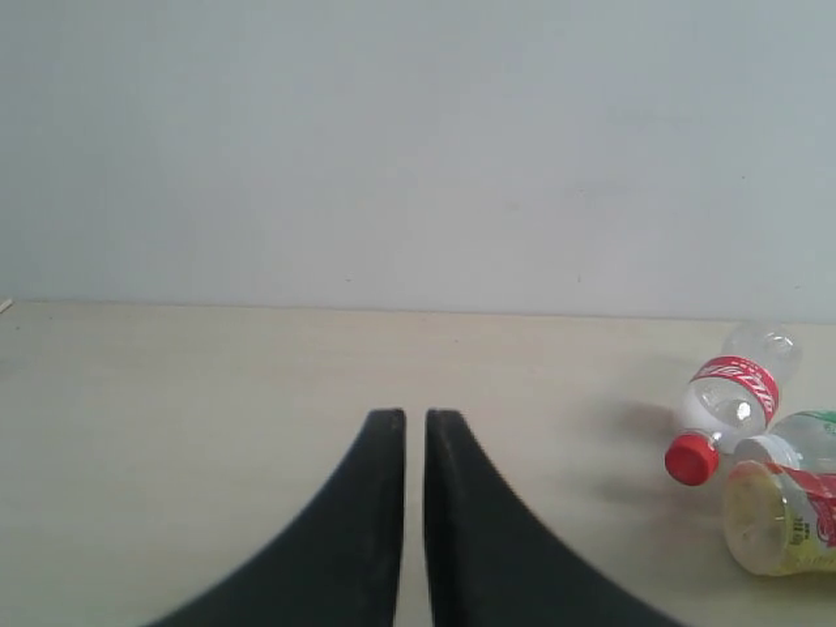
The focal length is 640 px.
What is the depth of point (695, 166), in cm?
63.0
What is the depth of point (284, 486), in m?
0.44
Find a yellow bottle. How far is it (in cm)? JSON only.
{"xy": [779, 510], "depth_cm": 34.8}
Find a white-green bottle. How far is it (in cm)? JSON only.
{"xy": [800, 443], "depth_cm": 39.4}
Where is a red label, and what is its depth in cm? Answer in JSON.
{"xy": [741, 371], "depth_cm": 48.4}
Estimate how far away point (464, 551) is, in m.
0.07
